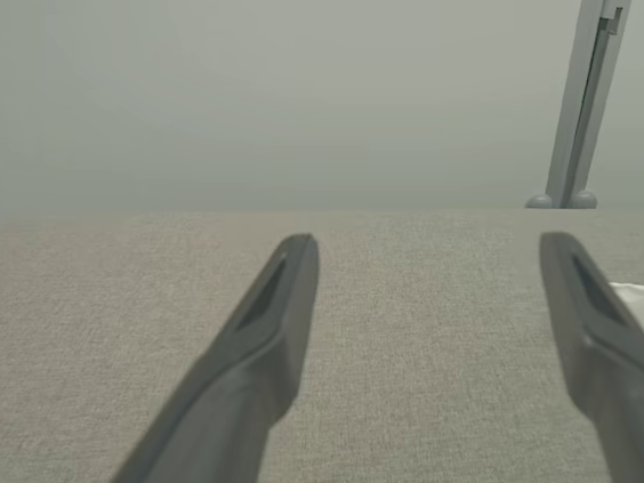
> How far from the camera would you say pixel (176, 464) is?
It's about 6.8 cm away.
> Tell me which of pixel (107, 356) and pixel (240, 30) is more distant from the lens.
Pixel (240, 30) sits farther back.
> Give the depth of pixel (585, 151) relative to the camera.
I'd estimate 73.9 cm.
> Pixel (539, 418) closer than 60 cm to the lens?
yep
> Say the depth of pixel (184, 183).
77.3 cm, roughly.
